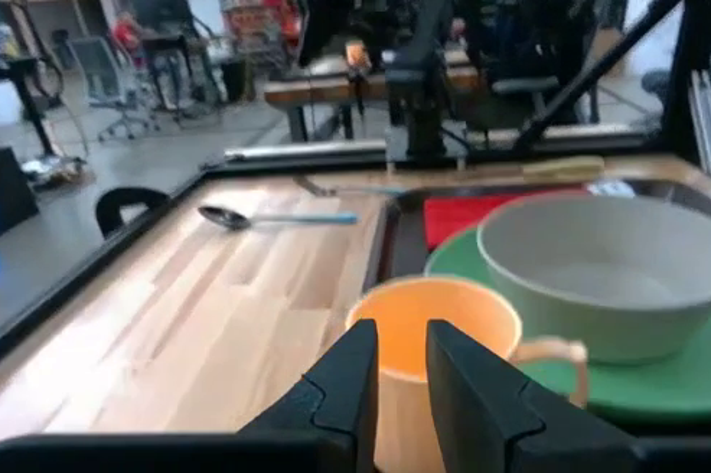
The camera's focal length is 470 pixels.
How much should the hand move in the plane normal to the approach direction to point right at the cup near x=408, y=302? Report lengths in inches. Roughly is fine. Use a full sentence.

In the tool frame, pointing the fingers straight at the cup near x=408, y=302 calls for a shift of 1 inch right and 2 inches down.

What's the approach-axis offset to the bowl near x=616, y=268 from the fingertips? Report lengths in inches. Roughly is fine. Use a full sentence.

Measured along the approach axis, the fingertips are short of the bowl near x=616, y=268 by 10 inches.

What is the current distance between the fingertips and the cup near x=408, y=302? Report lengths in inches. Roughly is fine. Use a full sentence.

Measured from the fingertips, the cup near x=408, y=302 is 6 inches away.

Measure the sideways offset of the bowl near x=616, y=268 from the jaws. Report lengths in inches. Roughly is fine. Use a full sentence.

The lateral shift required before the jaws line up with the bowl near x=616, y=268 is 8 inches right.

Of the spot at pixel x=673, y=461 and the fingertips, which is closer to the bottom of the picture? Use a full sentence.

The spot at pixel x=673, y=461 is closer to the bottom edge than the fingertips.

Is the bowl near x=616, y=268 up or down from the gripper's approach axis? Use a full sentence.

For pointing at the bowl near x=616, y=268, the required vertical shift in the gripper's frame is down.

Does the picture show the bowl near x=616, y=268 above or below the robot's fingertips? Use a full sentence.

In the picture, the bowl near x=616, y=268 is above the robot's fingertips.

